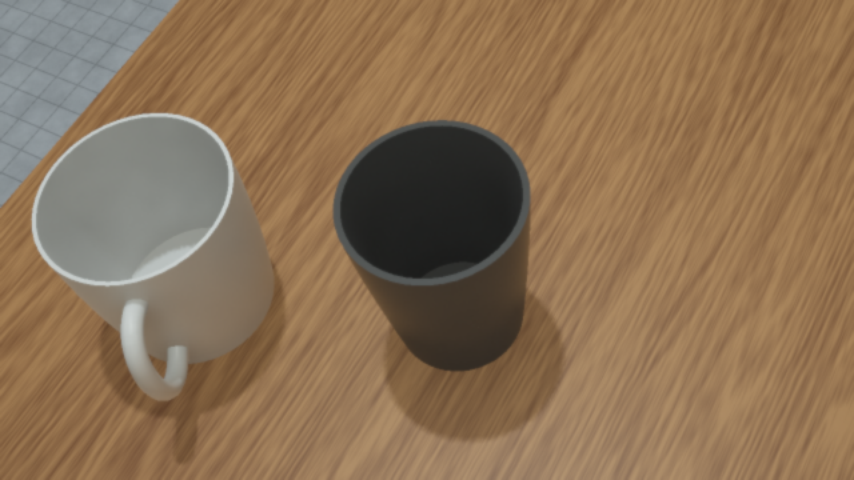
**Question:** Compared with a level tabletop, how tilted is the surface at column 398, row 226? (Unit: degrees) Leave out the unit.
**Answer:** 84

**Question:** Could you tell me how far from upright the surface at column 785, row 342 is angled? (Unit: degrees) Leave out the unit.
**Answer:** 90

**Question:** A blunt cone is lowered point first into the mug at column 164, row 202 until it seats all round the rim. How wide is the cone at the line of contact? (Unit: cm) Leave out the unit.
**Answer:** 9

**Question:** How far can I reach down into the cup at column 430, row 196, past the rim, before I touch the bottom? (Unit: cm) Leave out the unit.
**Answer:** 10

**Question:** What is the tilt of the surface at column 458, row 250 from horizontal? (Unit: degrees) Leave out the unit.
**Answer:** 83

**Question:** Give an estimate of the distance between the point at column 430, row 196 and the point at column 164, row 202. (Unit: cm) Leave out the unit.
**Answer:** 15

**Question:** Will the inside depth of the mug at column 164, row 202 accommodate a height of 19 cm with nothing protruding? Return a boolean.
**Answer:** false

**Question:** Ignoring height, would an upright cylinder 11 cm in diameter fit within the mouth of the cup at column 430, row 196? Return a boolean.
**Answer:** false

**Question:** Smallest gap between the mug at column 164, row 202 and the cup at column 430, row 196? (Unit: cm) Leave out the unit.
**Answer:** 5

